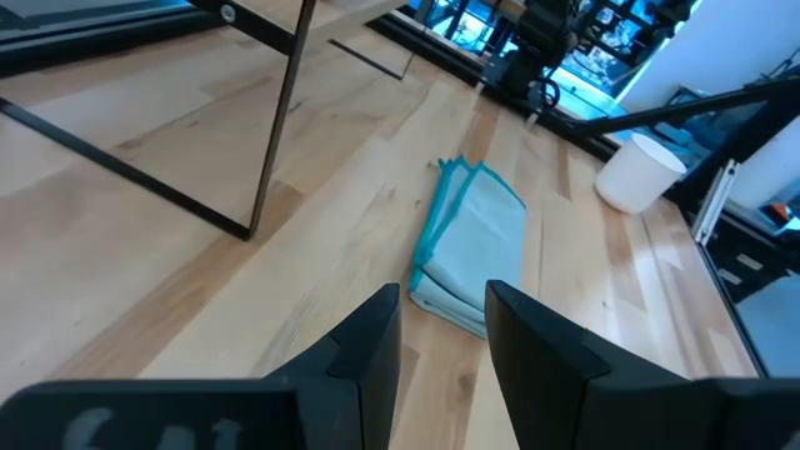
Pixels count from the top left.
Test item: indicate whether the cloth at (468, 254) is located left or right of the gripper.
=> Right
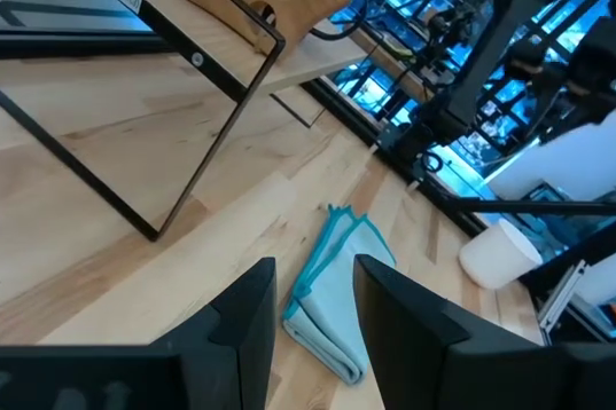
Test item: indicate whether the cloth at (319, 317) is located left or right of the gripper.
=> Right
